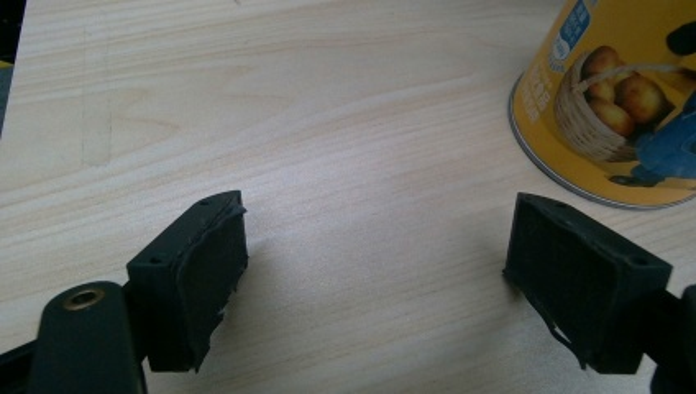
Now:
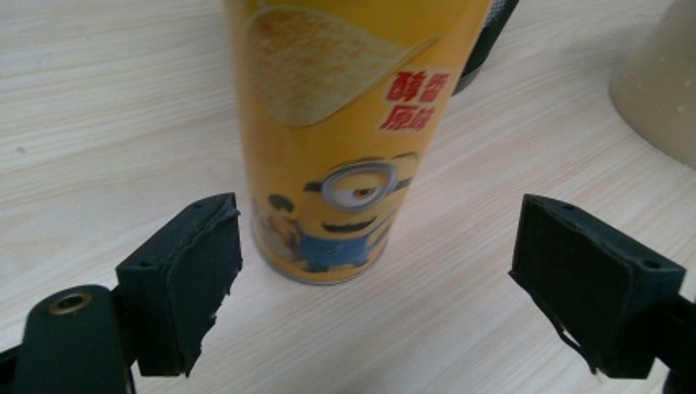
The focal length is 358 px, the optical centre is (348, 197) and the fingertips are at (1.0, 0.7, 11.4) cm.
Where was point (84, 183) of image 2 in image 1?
[303, 41]
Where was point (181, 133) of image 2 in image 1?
[406, 1]
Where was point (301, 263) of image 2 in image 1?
[619, 166]
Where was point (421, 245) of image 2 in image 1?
out of view
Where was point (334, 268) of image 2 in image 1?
[660, 183]
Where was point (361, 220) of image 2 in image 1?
out of view
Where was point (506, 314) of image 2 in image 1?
out of view
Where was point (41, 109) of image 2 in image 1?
out of view
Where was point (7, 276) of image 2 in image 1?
[233, 128]
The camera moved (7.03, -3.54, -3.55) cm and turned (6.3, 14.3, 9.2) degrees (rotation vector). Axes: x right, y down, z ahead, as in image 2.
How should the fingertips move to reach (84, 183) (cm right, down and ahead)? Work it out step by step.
Match in image 1: (303, 41)
Lens distortion: small
Corrected for the turn = (303, 41) rotated by (-6.3, -14.3, -9.2) degrees = (189, 93)
Shift in x = 189 - 84 = 105 px
Pixels from centre = 189 - 348 = -159 px
Depth = (focal length × move right - pixels from centre × move ahead) / shift = (358 × 7.03 - (-159) × (-3.55)) / 105 = (2516.74 - 564.45) / 105 = 1952.29 / 105 = 18.6 cm
Right of the camera ≈ -13.9 cm
Down from the camera ≈ -0.8 cm
From the fingertips = (right, down, depth) - fingertips = (-13.9, -0.8, 18.6) - (1.0, 0.7, 11.4) = (-14.9, -1.5, 7.2) cm
Between the fingers? no
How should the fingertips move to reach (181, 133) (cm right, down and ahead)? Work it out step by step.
Match in image 1: (406, 1)
Lens distortion: small
Corrected for the turn = (406, 1) rotated by (-6.3, -14.3, -9.2) degrees = (288, 50)
Shift in x = 288 - 181 = 107 px
Pixels from centre = 288 - 348 = -60 px
Depth = (focal length × move right - pixels from centre × move ahead) / shift = (358 × 7.03 - (-60) × (-3.55)) / 107 = (2516.74 - 213) / 107 = 2303.74 / 107 = 21.5 cm
Right of the camera = (x - centre x) × depth / focal length = (181 - 348) × 21.5 / 358 = -10.0 cm
Down from the camera = (y - centre y) × depth / focal length = (133 - 197) × 21.5 / 358 = -3.8 cm
From the fingertips = (right, down, depth) - fingertips = (-10.0, -3.8, 21.5) - (1.0, 0.7, 11.4) = (-11.0, -4.5, 10.1) cm
Between the fingers? no
